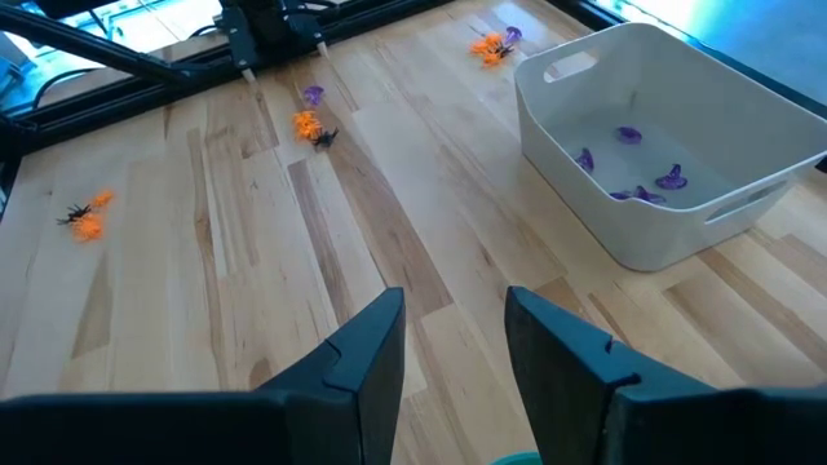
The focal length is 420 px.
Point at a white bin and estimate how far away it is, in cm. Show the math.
Position in the image: (719, 127)
Endpoints: (586, 37), (750, 224)
Size in the image = sqrt((750 - 586)^2 + (224 - 37)^2) = 249 px
Actual size: about 20.1 cm
Distance from the camera = focal length * actual size / size in the image = 420 * 20.1 / 249 = 33.9 cm
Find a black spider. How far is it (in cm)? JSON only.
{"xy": [79, 212], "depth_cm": 44.9}
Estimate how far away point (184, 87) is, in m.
0.56
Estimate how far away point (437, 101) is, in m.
0.48
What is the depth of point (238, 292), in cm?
35.6
